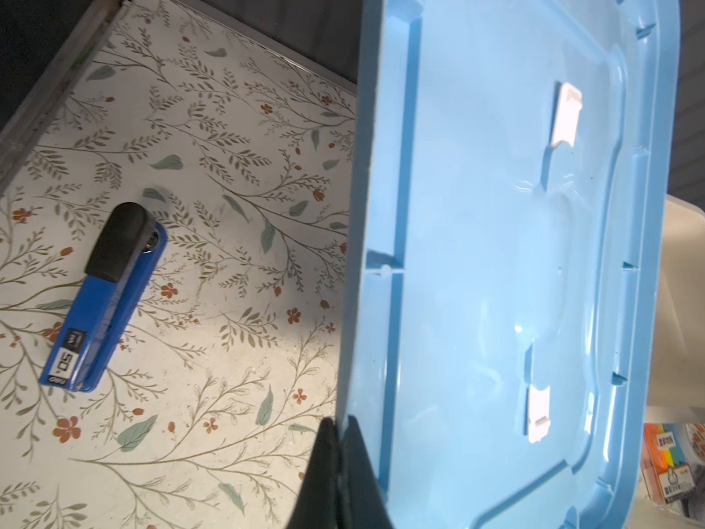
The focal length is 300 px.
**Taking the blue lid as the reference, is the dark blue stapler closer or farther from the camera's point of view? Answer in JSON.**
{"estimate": "farther"}

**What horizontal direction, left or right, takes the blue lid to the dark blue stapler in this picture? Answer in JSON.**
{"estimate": "left"}

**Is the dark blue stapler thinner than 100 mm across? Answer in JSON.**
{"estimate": true}

